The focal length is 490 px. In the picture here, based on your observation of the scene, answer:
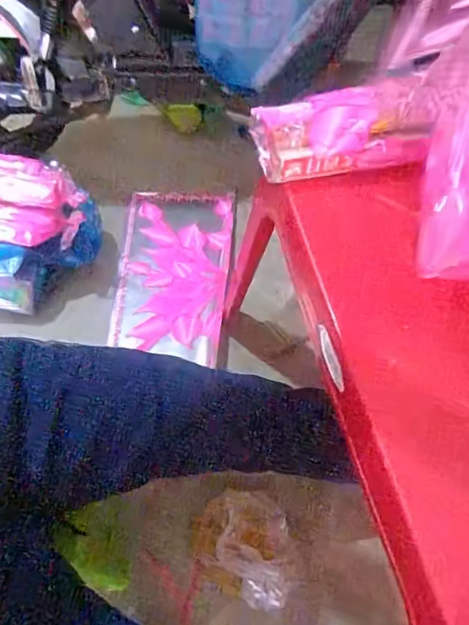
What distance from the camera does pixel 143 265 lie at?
1.144 meters

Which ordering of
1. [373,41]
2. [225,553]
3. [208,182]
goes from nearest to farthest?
[225,553] < [373,41] < [208,182]

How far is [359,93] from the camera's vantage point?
23.19 inches

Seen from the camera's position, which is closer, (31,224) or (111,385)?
(111,385)

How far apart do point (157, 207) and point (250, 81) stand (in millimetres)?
366

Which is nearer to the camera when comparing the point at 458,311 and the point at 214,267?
the point at 458,311

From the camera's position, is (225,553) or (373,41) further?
(373,41)

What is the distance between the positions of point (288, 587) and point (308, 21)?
962 mm

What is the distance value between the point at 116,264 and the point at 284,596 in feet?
2.519

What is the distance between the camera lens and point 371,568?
2.630 ft

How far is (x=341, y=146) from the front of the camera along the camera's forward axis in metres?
0.590

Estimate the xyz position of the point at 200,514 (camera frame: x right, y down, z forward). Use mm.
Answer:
(-57, 327, 788)

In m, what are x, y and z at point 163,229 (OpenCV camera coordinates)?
(-0.174, -0.201, 1.191)

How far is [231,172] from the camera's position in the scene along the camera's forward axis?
4.625 feet

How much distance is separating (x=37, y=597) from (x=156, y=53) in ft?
3.193

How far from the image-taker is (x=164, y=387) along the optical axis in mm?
680

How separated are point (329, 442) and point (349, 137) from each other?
0.398 metres

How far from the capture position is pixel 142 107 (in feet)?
4.548

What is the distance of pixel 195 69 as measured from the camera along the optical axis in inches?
39.83

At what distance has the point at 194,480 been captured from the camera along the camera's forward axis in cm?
81.2

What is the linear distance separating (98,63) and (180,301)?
52.5cm

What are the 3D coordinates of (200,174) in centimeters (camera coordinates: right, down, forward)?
(-10.2, -38.8, 141.3)

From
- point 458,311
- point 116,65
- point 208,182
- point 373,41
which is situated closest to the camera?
point 458,311
